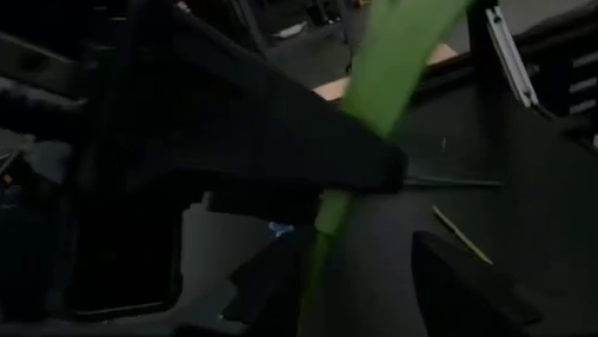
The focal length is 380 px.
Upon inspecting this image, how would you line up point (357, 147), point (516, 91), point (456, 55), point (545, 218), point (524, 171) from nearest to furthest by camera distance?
point (357, 147) < point (545, 218) < point (524, 171) < point (516, 91) < point (456, 55)

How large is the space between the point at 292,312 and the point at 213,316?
0.105 feet

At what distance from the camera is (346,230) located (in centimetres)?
44.8

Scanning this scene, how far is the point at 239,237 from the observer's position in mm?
512

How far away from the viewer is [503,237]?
36.0cm

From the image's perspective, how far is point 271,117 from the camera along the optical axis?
102 mm

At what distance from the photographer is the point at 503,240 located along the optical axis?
357 mm

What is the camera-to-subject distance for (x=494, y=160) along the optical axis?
17.50 inches

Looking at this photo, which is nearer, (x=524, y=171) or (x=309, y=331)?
(x=309, y=331)

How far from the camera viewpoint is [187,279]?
0.485m

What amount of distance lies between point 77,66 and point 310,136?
0.217ft

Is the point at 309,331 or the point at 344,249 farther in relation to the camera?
the point at 344,249

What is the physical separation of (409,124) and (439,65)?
0.147m

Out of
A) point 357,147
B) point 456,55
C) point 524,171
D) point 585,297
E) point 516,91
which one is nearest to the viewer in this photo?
point 357,147

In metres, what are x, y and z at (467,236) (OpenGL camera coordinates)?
(0.174, -0.070, -0.377)

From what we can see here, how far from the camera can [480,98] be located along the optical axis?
1.815 ft

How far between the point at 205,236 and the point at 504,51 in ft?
1.630

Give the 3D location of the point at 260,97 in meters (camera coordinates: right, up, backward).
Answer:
(-0.010, 0.019, -0.103)

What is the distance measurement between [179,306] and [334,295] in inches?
7.58

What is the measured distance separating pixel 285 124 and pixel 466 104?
1.732ft

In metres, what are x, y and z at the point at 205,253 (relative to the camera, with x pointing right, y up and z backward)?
(-0.123, -0.114, -0.512)

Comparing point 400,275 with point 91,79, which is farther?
point 400,275

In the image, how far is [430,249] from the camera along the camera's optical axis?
0.288 ft
